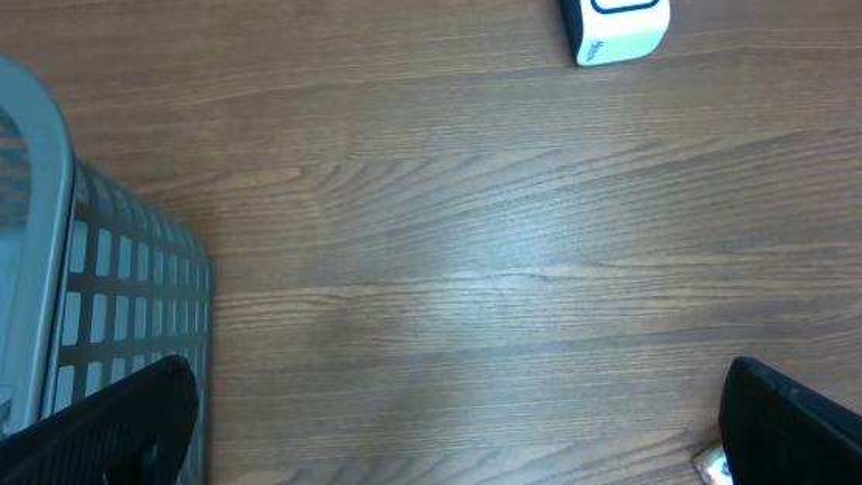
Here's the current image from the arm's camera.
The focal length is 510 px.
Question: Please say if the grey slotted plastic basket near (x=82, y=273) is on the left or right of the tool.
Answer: Left

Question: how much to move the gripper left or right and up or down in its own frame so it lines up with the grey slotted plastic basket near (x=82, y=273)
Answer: 189 millimeters left; 73 millimeters down

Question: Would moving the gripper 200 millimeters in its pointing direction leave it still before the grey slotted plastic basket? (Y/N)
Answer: N

